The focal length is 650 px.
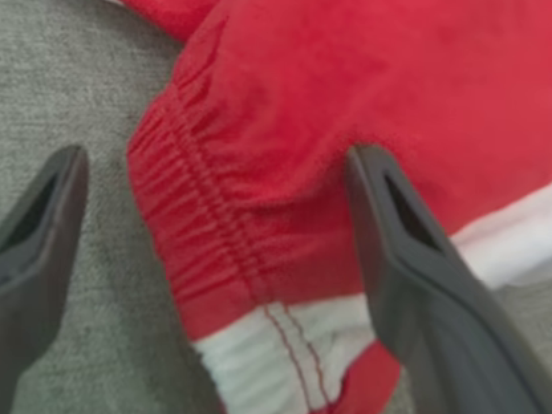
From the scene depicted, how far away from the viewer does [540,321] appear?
0.576ft

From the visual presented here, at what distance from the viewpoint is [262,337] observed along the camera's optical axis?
4.14 inches

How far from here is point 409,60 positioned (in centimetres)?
12.4

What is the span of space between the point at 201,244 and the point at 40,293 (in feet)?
0.104

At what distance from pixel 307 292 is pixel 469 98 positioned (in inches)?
2.06

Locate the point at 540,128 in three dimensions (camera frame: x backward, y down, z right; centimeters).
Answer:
(-13.8, -1.6, 5.4)

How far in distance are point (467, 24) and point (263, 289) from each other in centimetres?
7.1

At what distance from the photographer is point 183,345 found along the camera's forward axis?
11.7 centimetres

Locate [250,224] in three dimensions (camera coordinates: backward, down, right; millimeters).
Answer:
(-107, 3, -4)

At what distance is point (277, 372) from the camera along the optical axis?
0.105 m

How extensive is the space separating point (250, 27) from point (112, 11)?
47 mm

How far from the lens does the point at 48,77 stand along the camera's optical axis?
4.92 inches

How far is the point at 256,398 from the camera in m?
0.103

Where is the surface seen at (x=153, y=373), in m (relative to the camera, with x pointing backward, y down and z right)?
(-0.112, 0.028, -0.021)

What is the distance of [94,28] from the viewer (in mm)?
138

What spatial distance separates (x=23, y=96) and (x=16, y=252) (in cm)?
5.0

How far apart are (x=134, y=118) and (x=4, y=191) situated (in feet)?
0.107

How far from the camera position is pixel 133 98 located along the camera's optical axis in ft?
0.442
